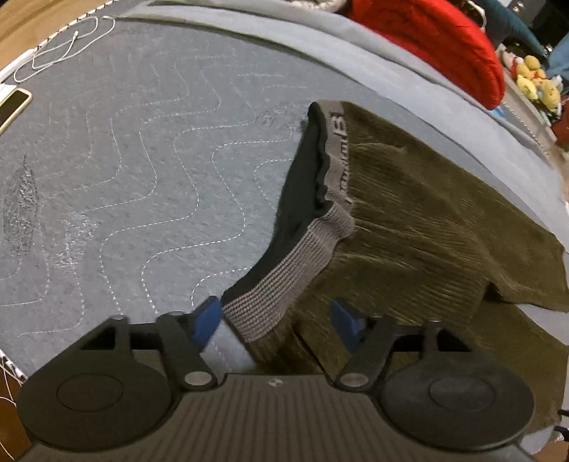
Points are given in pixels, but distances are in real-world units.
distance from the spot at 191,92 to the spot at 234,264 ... 260 millimetres
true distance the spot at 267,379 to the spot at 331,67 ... 543 millimetres
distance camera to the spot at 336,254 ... 259 millimetres
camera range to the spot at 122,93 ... 296 millimetres
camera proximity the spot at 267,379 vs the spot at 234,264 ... The spot at 267,379
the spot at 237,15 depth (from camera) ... 445 millimetres
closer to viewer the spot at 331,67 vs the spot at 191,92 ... The spot at 191,92
